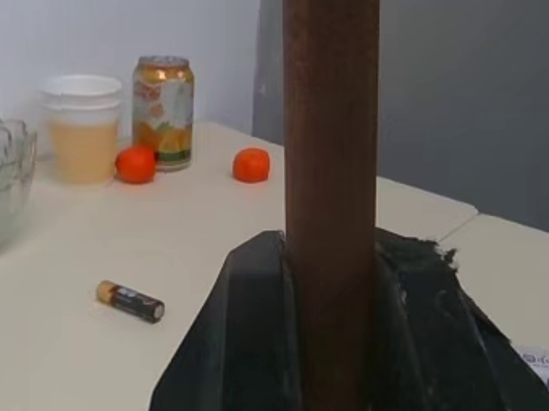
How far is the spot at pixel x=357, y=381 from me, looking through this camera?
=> 0.085 meters
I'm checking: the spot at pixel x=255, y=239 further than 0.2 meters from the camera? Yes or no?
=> no
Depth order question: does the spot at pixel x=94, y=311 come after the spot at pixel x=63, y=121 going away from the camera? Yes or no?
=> no
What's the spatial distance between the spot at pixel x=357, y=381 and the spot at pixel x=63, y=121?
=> 0.559 meters
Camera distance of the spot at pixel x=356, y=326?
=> 0.083 meters
